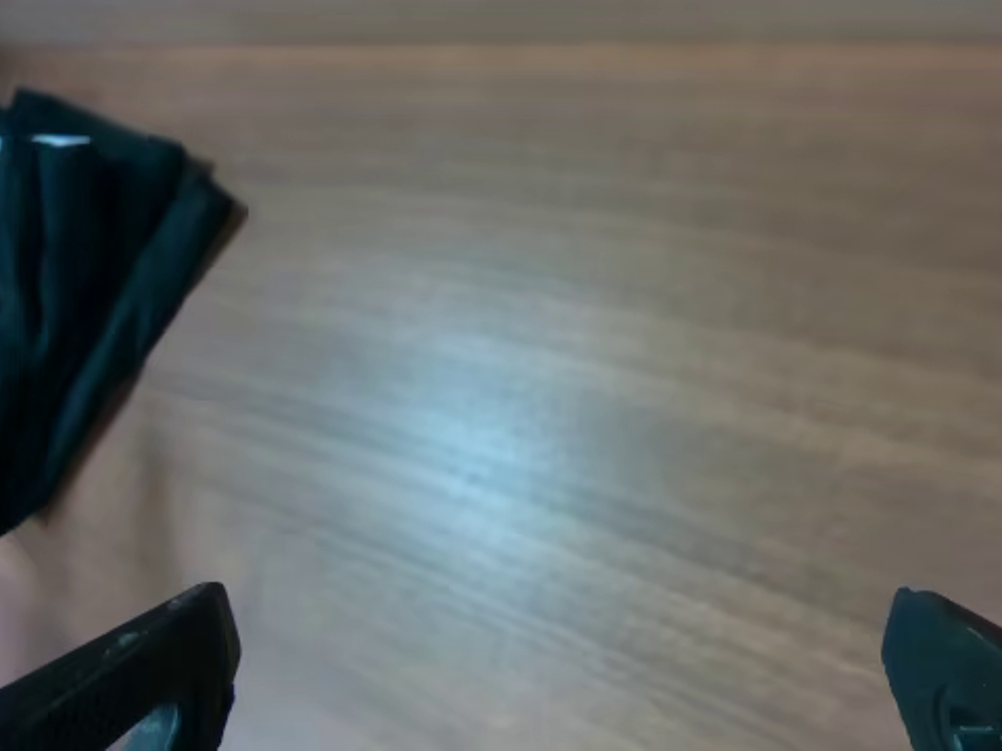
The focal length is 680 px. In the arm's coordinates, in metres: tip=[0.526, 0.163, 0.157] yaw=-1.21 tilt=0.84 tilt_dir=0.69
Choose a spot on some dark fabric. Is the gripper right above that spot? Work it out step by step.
Dark fabric: pixel (65, 232)
Going straight down, the gripper lands at: (729, 622)
Gap right in the image ≈ -0.359 m
Gap up in the image ≈ 0.206 m
Image right, in the arm's axes = (cos(yaw), sin(yaw)) = (cos(-1.21), sin(-1.21)) = (0.353, -0.936)
Image up, in the arm's axes = (-sin(yaw), cos(yaw)) = (0.936, 0.353)
Move = gap right × image right + gap up × image up = -0.359 × (0.353, -0.936) + 0.206 × (0.936, 0.353) = (0.066, 0.409) m
Target = tip + move = (0.526, 0.163) + (0.066, 0.409) = (0.592, 0.572) m
Distance to move = √(0.066² + 0.409²) = 0.414 m
Lined up (within 0.02 m)? 0.414 ≥ 0.02, so no
